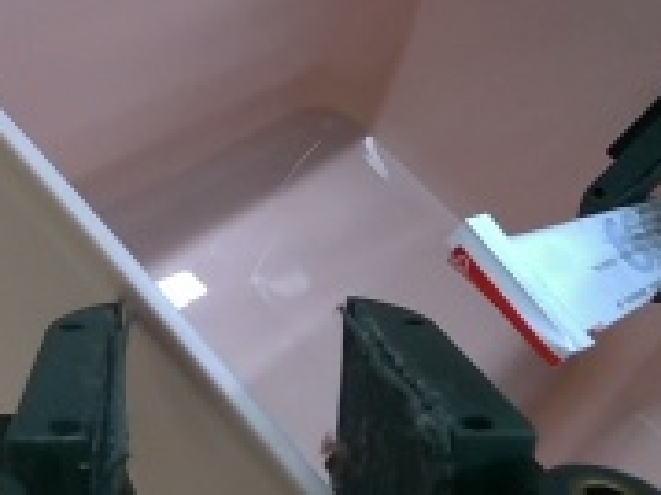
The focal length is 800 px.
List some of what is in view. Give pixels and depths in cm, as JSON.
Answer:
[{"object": "tube", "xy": [570, 264], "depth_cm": 18.6}]

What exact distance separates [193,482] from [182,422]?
0.45 inches

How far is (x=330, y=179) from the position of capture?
0.304 metres

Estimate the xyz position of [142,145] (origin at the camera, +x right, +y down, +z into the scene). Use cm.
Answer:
(-5.8, -3.1, 24.5)

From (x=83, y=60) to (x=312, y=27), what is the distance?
93 millimetres

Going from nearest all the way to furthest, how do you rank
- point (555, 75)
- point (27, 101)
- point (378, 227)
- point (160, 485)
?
1. point (160, 485)
2. point (27, 101)
3. point (555, 75)
4. point (378, 227)

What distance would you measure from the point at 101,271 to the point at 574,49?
21.4cm

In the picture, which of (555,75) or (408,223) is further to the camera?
(408,223)

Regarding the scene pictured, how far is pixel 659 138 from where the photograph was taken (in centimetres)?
21.7

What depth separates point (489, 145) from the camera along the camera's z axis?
0.302 meters

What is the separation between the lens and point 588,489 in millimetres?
74

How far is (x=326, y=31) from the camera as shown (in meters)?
0.279

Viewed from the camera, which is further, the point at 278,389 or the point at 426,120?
the point at 426,120

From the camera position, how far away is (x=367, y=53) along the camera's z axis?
29.9 cm

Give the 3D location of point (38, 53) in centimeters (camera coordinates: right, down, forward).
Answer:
(-7.0, -4.7, 18.8)

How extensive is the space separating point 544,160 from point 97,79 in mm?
157

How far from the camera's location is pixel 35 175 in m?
0.096

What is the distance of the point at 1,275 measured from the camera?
12.7 cm
